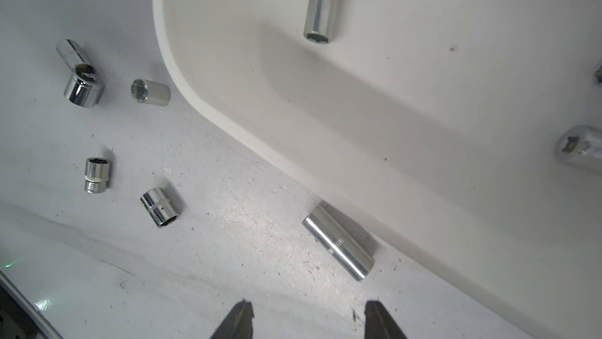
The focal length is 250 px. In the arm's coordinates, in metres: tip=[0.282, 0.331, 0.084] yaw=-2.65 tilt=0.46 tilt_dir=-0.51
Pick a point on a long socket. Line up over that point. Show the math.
Long socket: pixel (339, 241)
Where the gripper would land: (337, 252)
Gap right in the picture ≈ 0.001 m
Gap up in the picture ≈ 0.006 m
Picture right, in the arm's axes = (cos(yaw), sin(yaw)) = (cos(-2.65), sin(-2.65)) = (-0.882, -0.472)
Picture up, in the arm's axes = (-sin(yaw), cos(yaw)) = (0.472, -0.882)
Move = gap right · picture right + gap up · picture up = 0.001 · (-0.882, -0.472) + 0.006 · (0.472, -0.882) = (0.002, -0.006) m
New position = tip + move = (0.282, 0.331) + (0.002, -0.006) = (0.284, 0.325) m
Distance to move = √(0.002² + (-0.006)²) = 0.006 m
Lined up already (within 0.02 m)? 0.006 < 0.02, so yes
